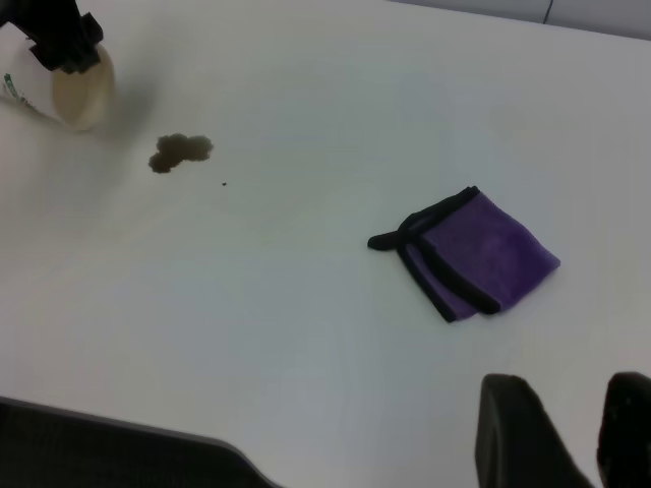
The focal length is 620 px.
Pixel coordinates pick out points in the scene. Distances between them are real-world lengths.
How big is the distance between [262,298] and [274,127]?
20.1cm

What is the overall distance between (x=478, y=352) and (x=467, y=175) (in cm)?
18.8

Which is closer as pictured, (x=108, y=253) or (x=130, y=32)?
(x=108, y=253)

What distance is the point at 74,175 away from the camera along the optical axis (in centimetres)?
60.1

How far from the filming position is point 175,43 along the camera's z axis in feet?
2.325

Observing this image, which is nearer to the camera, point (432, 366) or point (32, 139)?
point (432, 366)

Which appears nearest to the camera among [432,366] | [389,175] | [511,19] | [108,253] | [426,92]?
[432,366]

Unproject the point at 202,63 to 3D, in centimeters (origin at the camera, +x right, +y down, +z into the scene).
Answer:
(-13.0, -20.7, 69.1)

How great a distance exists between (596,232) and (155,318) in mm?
404

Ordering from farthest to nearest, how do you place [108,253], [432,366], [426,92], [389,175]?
[426,92] → [389,175] → [108,253] → [432,366]

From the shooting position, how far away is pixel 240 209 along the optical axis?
22.91 inches

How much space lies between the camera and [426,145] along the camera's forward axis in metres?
0.631

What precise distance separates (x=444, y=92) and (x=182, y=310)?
1.206 ft

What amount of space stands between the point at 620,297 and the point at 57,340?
0.475m

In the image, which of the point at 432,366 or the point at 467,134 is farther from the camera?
the point at 467,134

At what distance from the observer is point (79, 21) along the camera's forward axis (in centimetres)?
51.9

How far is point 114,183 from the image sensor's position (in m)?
0.597

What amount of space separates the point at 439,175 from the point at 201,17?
0.348 metres

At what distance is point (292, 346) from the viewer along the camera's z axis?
50.7 cm

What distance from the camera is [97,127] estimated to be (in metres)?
0.635

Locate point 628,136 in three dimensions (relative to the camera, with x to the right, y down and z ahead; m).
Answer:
(0.317, -0.116, 0.642)

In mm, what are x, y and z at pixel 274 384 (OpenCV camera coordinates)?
(-36, 107, 489)

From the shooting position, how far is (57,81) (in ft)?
1.902
